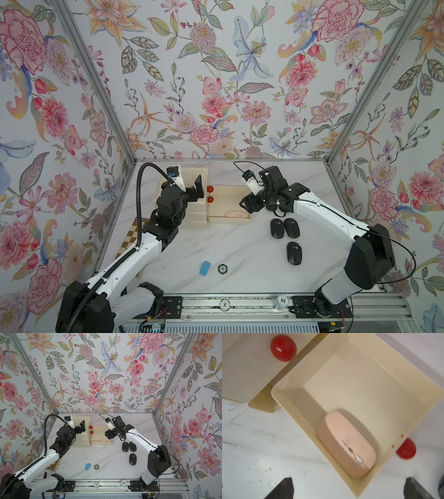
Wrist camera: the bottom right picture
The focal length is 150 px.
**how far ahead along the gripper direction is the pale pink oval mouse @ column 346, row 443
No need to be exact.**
Around 12 cm forward.

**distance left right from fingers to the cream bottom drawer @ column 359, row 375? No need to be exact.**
That's 2 cm right.

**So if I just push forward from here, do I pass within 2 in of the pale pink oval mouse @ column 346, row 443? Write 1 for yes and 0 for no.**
0

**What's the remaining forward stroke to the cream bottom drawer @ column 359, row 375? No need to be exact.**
The cream bottom drawer @ column 359, row 375: 22 cm.

